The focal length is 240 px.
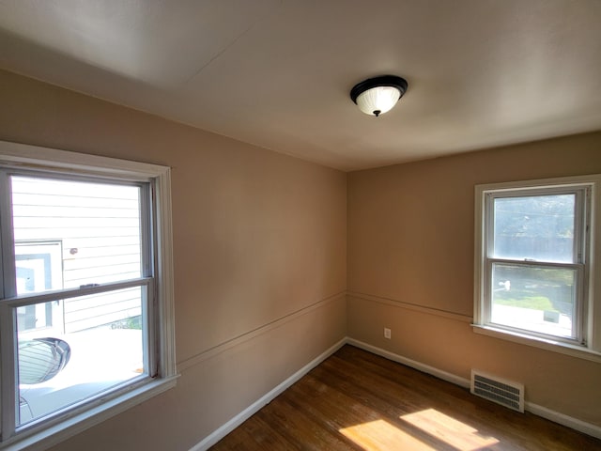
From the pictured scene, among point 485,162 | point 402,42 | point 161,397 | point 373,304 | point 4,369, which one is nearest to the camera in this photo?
point 402,42

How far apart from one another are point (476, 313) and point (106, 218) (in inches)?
130

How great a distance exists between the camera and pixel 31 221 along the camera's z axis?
1.26 meters

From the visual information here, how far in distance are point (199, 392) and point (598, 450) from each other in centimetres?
305

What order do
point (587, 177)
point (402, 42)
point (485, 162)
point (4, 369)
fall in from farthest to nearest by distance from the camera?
point (485, 162) → point (587, 177) → point (4, 369) → point (402, 42)

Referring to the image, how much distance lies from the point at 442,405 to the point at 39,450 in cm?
293

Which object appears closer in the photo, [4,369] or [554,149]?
[4,369]

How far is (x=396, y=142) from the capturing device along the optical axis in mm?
2193

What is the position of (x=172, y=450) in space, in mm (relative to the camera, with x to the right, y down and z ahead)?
(-891, 1563, 1686)

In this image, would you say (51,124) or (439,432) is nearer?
(51,124)

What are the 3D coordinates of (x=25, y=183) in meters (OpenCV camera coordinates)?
(-1.42, -0.22, 1.25)

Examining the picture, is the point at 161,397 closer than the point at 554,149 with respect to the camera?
Yes

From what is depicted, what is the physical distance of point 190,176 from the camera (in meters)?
1.78

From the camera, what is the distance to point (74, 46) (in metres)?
0.96

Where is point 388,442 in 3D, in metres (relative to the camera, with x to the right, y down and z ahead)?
(0.70, 1.72, 1.93)

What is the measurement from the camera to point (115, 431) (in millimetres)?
1436

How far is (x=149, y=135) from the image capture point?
1.59 m

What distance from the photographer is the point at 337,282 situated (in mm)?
3342

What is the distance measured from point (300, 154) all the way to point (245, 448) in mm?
2617

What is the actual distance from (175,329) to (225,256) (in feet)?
2.04

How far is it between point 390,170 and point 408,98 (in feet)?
5.62

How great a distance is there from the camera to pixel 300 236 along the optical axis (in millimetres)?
2736

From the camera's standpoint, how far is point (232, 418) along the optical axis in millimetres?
2049
